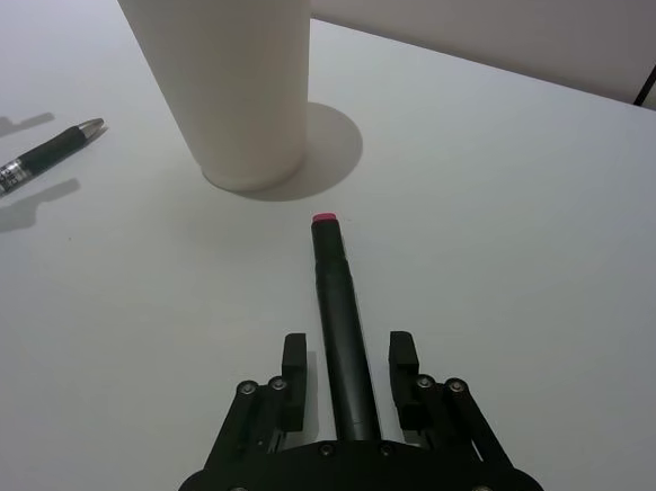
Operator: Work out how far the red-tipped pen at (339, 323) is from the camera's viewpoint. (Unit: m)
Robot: 0.179 m
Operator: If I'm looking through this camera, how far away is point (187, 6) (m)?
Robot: 0.157 m
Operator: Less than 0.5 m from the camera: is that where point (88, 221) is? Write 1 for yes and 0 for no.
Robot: 1
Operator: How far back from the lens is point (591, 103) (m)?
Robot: 0.290 m
